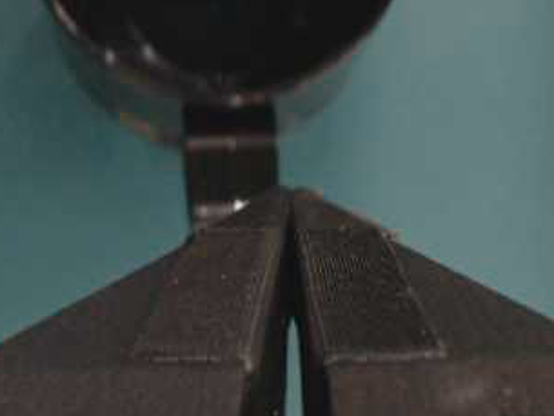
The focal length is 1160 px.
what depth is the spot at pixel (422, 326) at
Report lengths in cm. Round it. 10 cm
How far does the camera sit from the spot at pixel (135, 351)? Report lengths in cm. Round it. 10 cm
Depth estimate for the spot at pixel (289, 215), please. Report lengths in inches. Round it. 6 in
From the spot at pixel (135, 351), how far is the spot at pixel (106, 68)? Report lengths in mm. 125 mm
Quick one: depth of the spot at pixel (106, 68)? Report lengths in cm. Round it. 22 cm
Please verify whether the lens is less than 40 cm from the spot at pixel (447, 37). Yep
